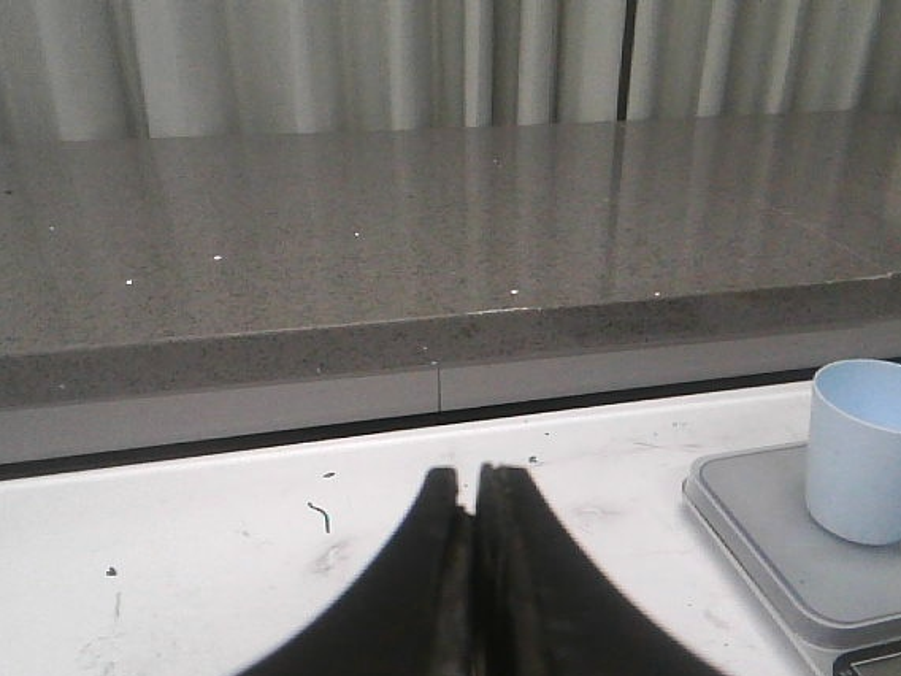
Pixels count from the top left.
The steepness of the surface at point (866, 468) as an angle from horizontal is 81 deg.
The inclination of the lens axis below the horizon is 26 deg.
